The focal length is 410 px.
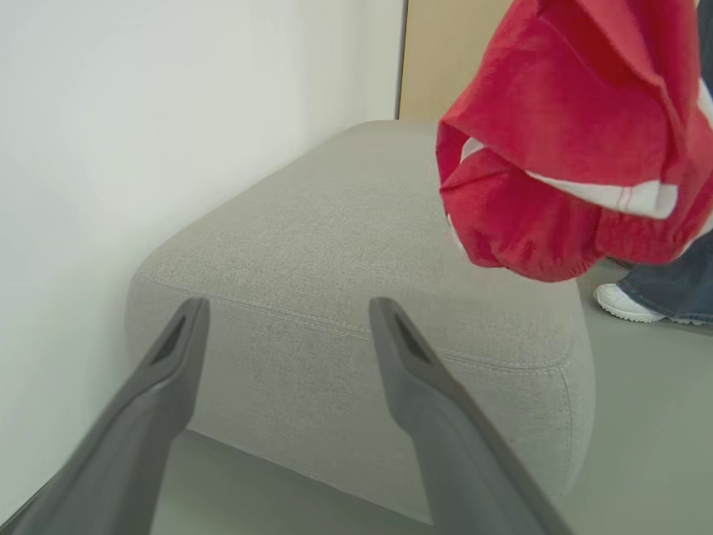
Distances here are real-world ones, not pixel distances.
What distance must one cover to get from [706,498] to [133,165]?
0.961 metres

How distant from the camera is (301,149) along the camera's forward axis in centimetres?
106.5

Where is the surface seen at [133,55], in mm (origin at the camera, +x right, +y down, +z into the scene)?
(-305, -294, 508)

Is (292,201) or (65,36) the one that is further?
(292,201)

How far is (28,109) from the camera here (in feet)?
1.296

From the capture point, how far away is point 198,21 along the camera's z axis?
0.605m

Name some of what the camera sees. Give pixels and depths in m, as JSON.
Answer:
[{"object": "white shoe", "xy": [625, 304], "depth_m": 0.967}]

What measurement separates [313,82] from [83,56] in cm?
67.8

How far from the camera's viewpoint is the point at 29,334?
0.454 m

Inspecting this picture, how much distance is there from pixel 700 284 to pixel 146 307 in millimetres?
993

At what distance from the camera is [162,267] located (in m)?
0.487

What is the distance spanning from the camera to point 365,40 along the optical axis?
130.9cm

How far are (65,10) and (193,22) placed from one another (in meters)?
0.224

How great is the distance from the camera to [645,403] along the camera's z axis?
790mm

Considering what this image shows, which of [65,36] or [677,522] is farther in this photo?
[677,522]

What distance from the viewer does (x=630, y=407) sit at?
782mm

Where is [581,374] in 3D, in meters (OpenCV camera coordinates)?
(0.204, 0.098, 0.402)

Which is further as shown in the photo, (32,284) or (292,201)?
(292,201)
